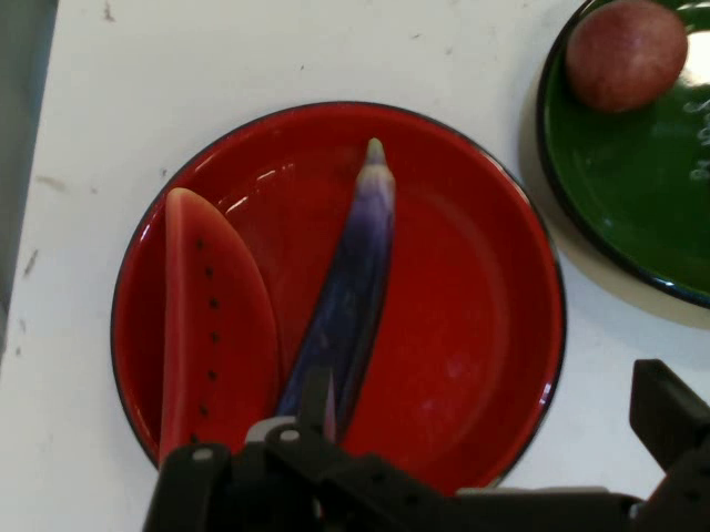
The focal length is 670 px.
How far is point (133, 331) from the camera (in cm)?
37.4
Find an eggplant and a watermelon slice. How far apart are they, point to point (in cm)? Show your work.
Eggplant: pixel (338, 340), depth ≈ 34.9 cm
Watermelon slice: pixel (220, 370), depth ≈ 32.2 cm
Difference across the image ≈ 5.7 cm
Depth difference = 34.9 - 32.2 = 2.7 cm
Total distance = √(difference across the image² + depth difference²) = √(5.7² + 2.7²) = 6.3 cm
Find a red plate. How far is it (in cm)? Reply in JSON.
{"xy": [464, 370], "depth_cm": 37.0}
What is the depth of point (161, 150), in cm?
43.7
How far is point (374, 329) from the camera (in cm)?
36.0
